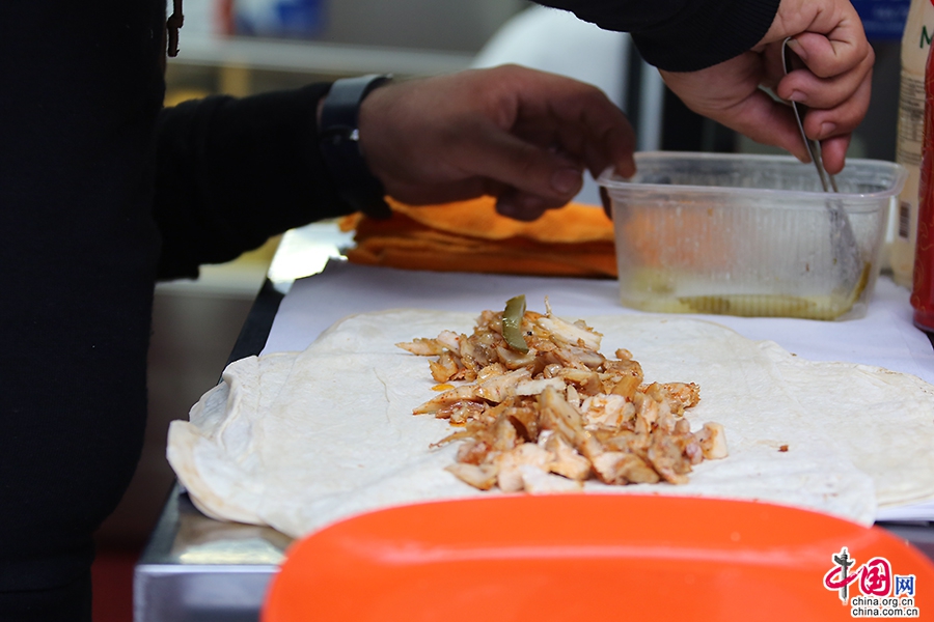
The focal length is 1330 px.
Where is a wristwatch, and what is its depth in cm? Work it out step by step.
Pixel: (350, 145)
Edges: (341, 79), (360, 210)
Apparent size = sqrt((360 - 341)**2 + (210 - 79)**2) = 132 px
Actual size ~ 8.7 cm
Depth = focal length * actual size / apparent size = 1330 * 8.7 / 132 = 87.7 cm
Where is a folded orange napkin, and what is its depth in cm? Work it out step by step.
Pixel: (487, 241)
Edges: (341, 226), (613, 245)
Apparent size = sqrt((613 - 341)**2 + (245 - 226)**2) = 273 px
Actual size ~ 18.5 cm
Depth = focal length * actual size / apparent size = 1330 * 18.5 / 273 = 90.1 cm
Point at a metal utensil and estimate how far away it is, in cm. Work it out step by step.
Pixel: (835, 209)
Edges: (784, 41), (858, 297)
Apparent size = sqrt((858 - 784)**2 + (297 - 41)**2) = 266 px
Actual size ~ 15.1 cm
Depth = focal length * actual size / apparent size = 1330 * 15.1 / 266 = 75.5 cm
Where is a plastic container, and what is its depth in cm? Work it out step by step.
Pixel: (746, 233)
Edges: (615, 233), (883, 233)
Apparent size = 883 - 615 = 268 px
Actual size ~ 15.5 cm
Depth = focal length * actual size / apparent size = 1330 * 15.5 / 268 = 76.9 cm
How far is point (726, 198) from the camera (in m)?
0.760
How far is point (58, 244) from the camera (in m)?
0.652
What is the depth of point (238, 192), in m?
0.867
